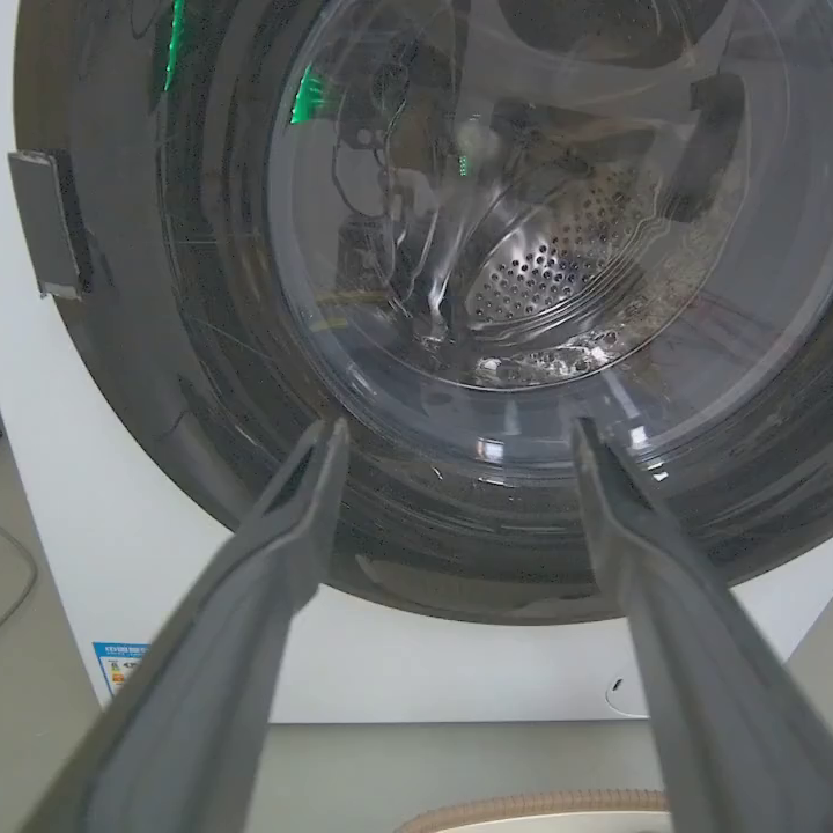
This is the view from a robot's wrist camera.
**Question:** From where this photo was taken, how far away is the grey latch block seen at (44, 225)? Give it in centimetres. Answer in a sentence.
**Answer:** The camera sees the grey latch block seen at (44, 225) at a depth of 23.3 cm.

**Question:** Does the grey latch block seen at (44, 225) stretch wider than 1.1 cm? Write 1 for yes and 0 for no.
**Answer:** 1

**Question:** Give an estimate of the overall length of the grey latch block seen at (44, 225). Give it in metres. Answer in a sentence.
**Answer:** At its longest, the grey latch block seen at (44, 225) measures roughly 0.060 m.

